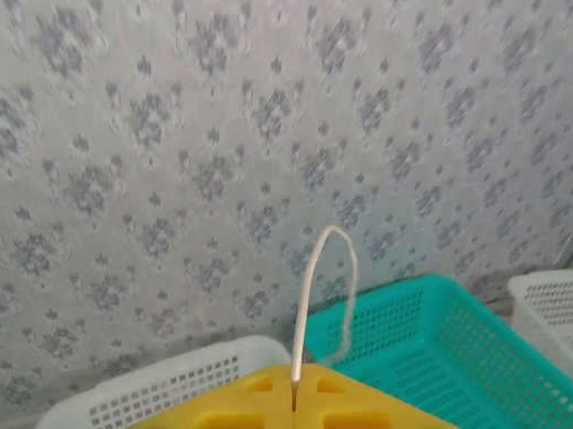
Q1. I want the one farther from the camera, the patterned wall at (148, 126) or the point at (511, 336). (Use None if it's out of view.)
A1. The point at (511, 336)

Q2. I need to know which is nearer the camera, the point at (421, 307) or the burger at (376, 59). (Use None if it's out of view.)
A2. None

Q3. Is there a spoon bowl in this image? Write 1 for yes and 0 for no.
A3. 0

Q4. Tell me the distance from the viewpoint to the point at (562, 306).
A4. Around 69.8 centimetres

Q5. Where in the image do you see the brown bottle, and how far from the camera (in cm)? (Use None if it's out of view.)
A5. None

